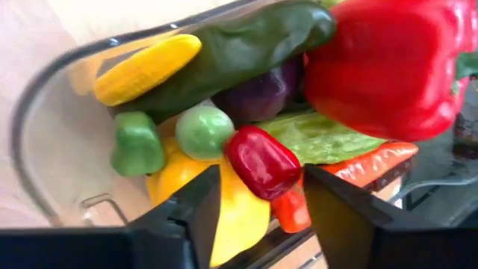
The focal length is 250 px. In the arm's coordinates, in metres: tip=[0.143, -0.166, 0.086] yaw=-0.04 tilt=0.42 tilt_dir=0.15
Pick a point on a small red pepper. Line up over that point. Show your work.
Small red pepper: at (261, 161)
Going straight down, the gripper lands at: (258, 174)
Gap right in the image ~ 0.003 m
Gap up in the image ~ 0.005 m
Image right, in the arm's axes = (cos(yaw), sin(yaw)) = (cos(-0.04), sin(-0.04)) = (0.999, -0.040)
Image up, in the arm's axes = (-sin(yaw), cos(yaw)) = (0.040, 0.999)
Move = gap right * image right + gap up * image up = 0.003 * (0.999, -0.040) + 0.005 * (0.040, 0.999) = (0.003, 0.005) m
Goal = tip + move = (0.143, -0.166) + (0.003, 0.005) = (0.146, -0.161) m
Distance to move = sqrt(0.003**2 + 0.005**2) = 0.006 m
Lined up before the move (within 0.02 m)? 0.006 < 0.02, so yes
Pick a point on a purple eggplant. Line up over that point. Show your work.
Purple eggplant: at (261, 94)
Going straight down, the gripper lands at: (258, 174)
Gap right in the image ~ 0.018 m
Gap up in the image ~ 0.032 m
Image right, in the arm's axes = (cos(yaw), sin(yaw)) = (cos(-0.04), sin(-0.04)) = (0.999, -0.040)
Image up, in the arm's axes = (-sin(yaw), cos(yaw)) = (0.040, 0.999)
Move = gap right * image right + gap up * image up = 0.018 * (0.999, -0.040) + 0.032 * (0.040, 0.999) = (0.019, 0.031) m
Goal = tip + move = (0.143, -0.166) + (0.019, 0.031) = (0.162, -0.135) m
Distance to move = sqrt(0.019**2 + 0.031**2) = 0.036 m
Lined up before the move (within 0.02 m)? 0.036 >= 0.02, so no
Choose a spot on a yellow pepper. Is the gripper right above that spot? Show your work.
Yellow pepper: at (239, 209)
Going straight down, the gripper lands at: (258, 174)
Gap right in the image ~ 0.000 m
Gap up in the image ~ -0.031 m
Image right, in the arm's axes = (cos(yaw), sin(yaw)) = (cos(-0.04), sin(-0.04)) = (0.999, -0.040)
Image up, in the arm's axes = (-sin(yaw), cos(yaw)) = (0.040, 0.999)
Move = gap right * image right + gap up * image up = 0.000 * (0.999, -0.040) + (-0.031) * (0.040, 0.999) = (-0.001, -0.031) m
Goal = tip + move = (0.143, -0.166) + (-0.001, -0.031) = (0.142, -0.197) m
Distance to move = sqrt((-0.001)**2 + (-0.031)**2) = 0.031 m
Lined up (within 0.02 m)? 0.031 >= 0.02, so no
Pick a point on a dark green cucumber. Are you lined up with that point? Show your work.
Dark green cucumber: at (232, 51)
Going straight down, the gripper lands at: (258, 174)
Gap right in the image ~ -0.008 m
Gap up in the image ~ 0.054 m
Image right, in the arm's axes = (cos(yaw), sin(yaw)) = (cos(-0.04), sin(-0.04)) = (0.999, -0.040)
Image up, in the arm's axes = (-sin(yaw), cos(yaw)) = (0.040, 0.999)
Move = gap right * image right + gap up * image up = -0.008 * (0.999, -0.040) + 0.054 * (0.040, 0.999) = (-0.006, 0.054) m
Goal = tip + move = (0.143, -0.166) + (-0.006, 0.054) = (0.137, -0.112) m
Distance to move = sqrt((-0.006)**2 + 0.054**2) = 0.054 m
Lined up (within 0.02 m)? 0.054 >= 0.02, so no
